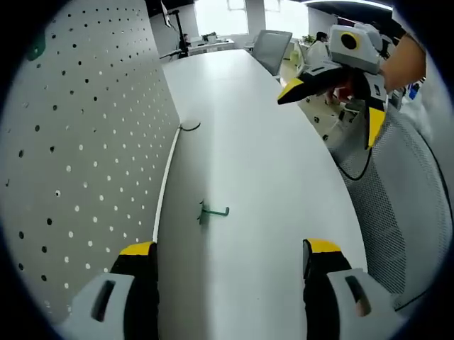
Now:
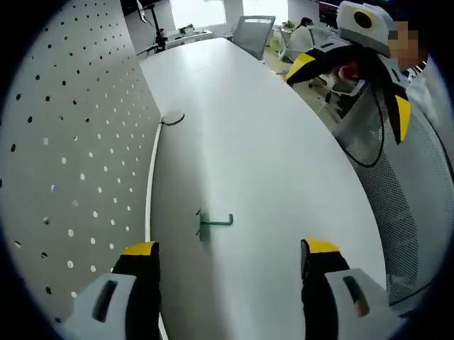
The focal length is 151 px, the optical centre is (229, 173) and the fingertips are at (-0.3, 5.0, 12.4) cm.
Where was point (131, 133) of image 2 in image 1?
[147, 133]
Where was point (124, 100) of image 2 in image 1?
[145, 102]
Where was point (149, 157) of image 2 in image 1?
[165, 159]
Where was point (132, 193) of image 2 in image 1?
[146, 194]
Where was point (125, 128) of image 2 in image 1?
[143, 129]
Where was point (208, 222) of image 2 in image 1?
[209, 211]
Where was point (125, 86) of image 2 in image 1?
[147, 88]
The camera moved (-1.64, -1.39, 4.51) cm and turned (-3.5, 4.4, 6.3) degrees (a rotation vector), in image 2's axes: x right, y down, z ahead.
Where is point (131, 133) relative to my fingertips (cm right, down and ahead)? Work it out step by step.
Match in image 1: (147, 133)
Lens distortion: too large to triangulate
Depth ~ 18.3 cm
Right of the camera ~ -14.4 cm
Down from the camera ~ -5.8 cm
Offset = (right, down, depth) - fingertips = (-14.4, -5.8, 18.3) - (-0.3, 5.0, 12.4) = (-14.1, -10.8, 5.9) cm
Is that point where the fingertips would close? no
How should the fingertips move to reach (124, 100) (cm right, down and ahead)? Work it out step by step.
Match in image 1: (145, 102)
Lens distortion: too large to triangulate
Depth ~ 16.1 cm
Right of the camera ~ -15.3 cm
Down from the camera ~ -10.7 cm
Offset = (right, down, depth) - fingertips = (-15.3, -10.7, 16.1) - (-0.3, 5.0, 12.4) = (-15.0, -15.7, 3.7) cm
Is that point where the fingertips would close? no
